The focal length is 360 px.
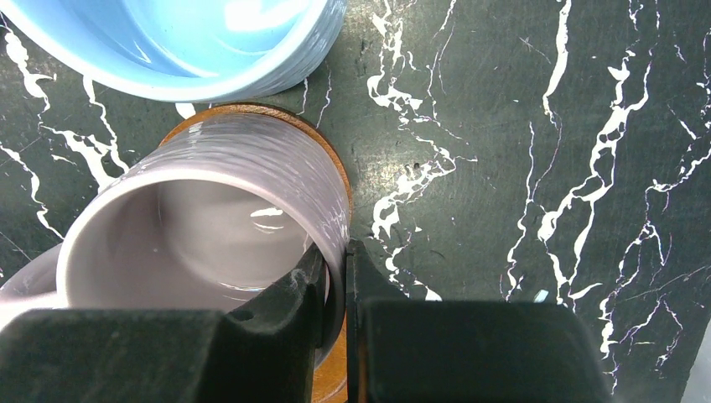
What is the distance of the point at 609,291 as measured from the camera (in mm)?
256

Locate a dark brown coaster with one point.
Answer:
(331,373)

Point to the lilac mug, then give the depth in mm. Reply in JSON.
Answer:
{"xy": [251, 159], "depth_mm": 118}

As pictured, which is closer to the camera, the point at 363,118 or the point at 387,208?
the point at 363,118

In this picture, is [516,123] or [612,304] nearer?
[516,123]

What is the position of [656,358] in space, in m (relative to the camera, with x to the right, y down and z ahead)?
(0.240, 0.122, 0.287)

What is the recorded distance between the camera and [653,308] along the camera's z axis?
0.875 feet

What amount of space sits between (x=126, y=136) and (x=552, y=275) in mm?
274

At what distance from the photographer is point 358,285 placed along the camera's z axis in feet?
0.309

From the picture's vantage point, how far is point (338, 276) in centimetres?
11.5

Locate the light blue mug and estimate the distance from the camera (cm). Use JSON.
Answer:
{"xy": [167, 42], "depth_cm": 16.8}

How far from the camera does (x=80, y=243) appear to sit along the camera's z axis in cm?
10.7

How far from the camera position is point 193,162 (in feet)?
0.347

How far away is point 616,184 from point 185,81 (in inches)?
9.66

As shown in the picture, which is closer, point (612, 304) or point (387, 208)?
point (387, 208)

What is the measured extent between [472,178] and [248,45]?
14.1cm

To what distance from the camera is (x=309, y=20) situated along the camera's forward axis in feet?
0.304

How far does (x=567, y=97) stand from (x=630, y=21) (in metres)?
0.047

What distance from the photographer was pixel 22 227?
19.9 centimetres

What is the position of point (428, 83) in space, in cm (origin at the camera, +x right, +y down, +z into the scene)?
(3.8, -6.4, 19.2)
